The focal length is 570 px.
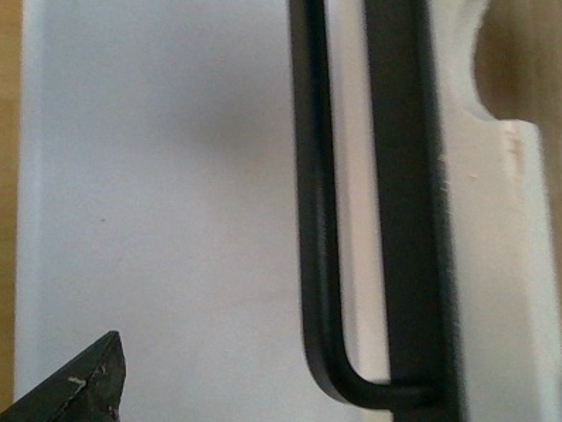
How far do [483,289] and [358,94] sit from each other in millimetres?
77

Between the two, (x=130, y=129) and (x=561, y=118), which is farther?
(x=130, y=129)

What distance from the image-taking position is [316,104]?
14.8cm

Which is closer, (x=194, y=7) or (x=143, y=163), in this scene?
(x=143, y=163)

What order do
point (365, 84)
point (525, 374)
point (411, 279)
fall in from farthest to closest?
point (365, 84) → point (411, 279) → point (525, 374)

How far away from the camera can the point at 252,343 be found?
29.7cm

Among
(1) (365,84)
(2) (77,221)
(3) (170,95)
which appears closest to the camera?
(1) (365,84)

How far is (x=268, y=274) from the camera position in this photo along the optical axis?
0.308m

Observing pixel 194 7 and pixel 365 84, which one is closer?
pixel 365 84

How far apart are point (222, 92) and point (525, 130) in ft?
0.710

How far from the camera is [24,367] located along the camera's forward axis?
0.258 m

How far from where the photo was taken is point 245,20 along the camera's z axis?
1.091 ft

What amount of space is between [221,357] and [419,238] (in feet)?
0.558

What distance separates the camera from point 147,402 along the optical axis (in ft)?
0.894

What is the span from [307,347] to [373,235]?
0.140 ft

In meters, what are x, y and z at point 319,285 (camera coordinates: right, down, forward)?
(0.010, 0.018, 0.140)

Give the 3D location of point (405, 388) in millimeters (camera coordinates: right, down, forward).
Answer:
(32, 45, 141)

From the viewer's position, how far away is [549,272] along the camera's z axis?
12.2 cm

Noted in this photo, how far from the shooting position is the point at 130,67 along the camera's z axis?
30.2 centimetres

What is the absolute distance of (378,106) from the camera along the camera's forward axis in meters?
0.169

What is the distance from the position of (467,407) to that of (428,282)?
3.2cm

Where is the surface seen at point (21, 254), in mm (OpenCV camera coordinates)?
(-122, 20, 268)
